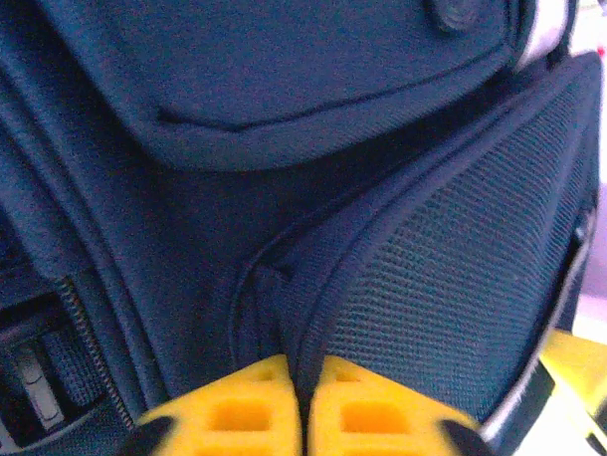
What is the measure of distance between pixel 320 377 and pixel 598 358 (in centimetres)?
17.3

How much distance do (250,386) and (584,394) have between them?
0.18 meters

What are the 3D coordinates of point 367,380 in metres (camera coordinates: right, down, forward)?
(0.013, 0.030, 0.076)

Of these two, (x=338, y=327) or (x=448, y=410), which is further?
(x=338, y=327)

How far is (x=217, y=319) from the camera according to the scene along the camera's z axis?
103 millimetres

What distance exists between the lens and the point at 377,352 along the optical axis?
0.10m

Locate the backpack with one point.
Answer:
[282, 141]

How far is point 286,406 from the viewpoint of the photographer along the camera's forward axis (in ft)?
0.22

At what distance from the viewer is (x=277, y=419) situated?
6.4 cm

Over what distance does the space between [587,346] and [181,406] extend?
0.20 m

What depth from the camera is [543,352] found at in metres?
0.20

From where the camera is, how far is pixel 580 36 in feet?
1.67

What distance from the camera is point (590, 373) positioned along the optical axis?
0.18 m

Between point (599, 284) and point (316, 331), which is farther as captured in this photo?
point (599, 284)

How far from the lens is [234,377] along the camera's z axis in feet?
0.25

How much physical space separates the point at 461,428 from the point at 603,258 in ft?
2.33

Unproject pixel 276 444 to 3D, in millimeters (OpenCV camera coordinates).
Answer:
(-4, 32, 56)

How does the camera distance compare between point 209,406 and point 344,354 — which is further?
point 344,354
